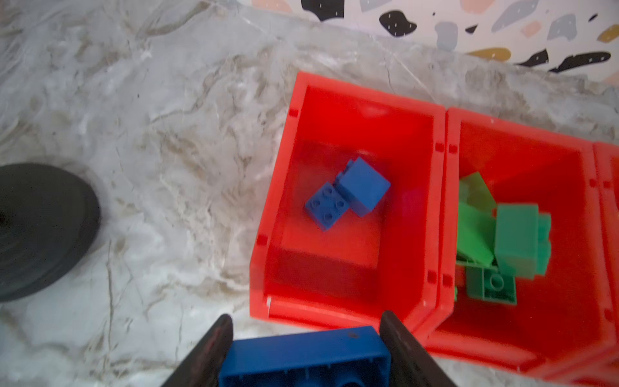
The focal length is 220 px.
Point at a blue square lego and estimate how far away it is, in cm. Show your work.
Pixel: (362, 186)
Opposite edges: (342, 172), (378, 202)
Size in pixels = √((378 - 342)² + (202 - 172)²) = 47 px
Actual size ≈ 4.0 cm
Depth = focal length · actual size / size in pixels = 220 · 4.0 / 47 = 18.7 cm
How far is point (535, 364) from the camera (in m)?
0.167
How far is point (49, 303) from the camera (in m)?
0.192
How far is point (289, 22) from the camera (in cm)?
27.3
